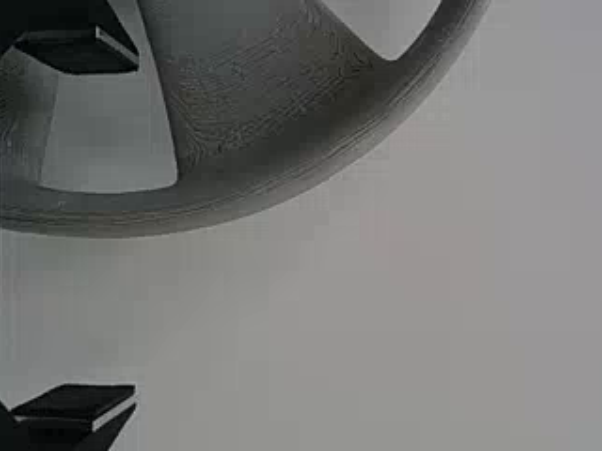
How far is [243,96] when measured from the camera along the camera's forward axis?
14.3 cm

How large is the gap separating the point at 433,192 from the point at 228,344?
14.5cm

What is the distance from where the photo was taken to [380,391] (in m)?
0.231

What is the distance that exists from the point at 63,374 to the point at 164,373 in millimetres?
60

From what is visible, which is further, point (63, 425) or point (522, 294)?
point (522, 294)

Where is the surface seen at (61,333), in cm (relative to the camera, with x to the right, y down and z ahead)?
(-13.8, 6.3, 24.6)

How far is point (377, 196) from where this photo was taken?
0.738 ft

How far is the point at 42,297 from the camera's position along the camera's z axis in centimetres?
24.6

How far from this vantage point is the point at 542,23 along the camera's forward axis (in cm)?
21.2

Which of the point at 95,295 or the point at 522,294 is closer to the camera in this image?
the point at 522,294

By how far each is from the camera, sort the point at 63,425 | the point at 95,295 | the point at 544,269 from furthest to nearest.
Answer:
1. the point at 95,295
2. the point at 544,269
3. the point at 63,425

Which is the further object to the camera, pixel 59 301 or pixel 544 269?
pixel 59 301

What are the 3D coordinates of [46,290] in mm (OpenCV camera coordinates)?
(-145, 37, 245)

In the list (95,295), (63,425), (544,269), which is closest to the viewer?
(63,425)

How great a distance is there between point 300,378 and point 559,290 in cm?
15.7

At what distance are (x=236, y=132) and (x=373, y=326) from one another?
0.140m

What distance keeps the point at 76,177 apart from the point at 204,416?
15.5 cm

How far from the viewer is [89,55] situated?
0.125 m

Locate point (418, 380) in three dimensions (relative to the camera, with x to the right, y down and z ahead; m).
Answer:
(0.068, 0.090, 0.228)

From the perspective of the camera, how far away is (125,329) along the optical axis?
0.242 m

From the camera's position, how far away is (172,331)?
0.240 meters

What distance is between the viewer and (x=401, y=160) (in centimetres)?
22.3

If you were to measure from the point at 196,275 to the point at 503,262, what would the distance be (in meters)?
0.174
